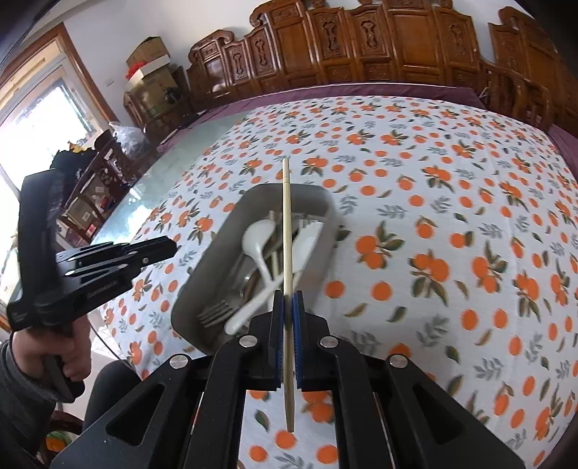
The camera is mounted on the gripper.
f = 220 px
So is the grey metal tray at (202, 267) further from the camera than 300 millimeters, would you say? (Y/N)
N
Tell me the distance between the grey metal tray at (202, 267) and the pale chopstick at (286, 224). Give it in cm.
14.0
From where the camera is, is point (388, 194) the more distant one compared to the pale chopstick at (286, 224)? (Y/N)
Y
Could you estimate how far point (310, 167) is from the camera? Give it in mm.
366
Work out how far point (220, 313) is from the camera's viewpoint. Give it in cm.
24.6
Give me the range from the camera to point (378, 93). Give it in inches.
30.4
